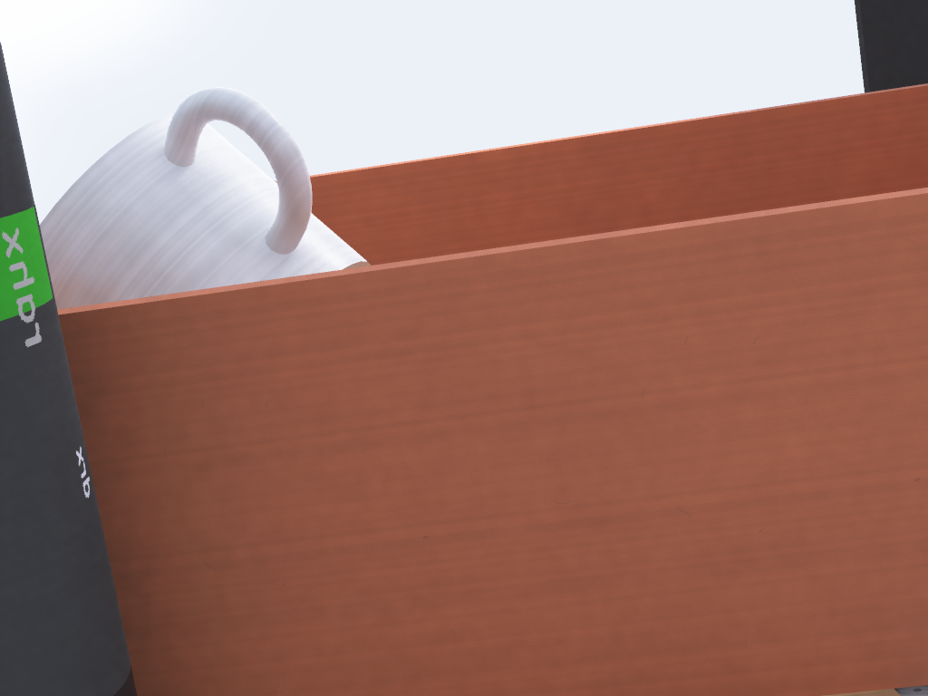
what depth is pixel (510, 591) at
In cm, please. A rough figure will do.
42
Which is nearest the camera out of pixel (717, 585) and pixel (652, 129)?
pixel (717, 585)
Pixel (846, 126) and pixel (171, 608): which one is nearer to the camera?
pixel (171, 608)
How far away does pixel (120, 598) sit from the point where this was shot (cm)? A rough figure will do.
43
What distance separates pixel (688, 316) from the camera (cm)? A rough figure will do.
40
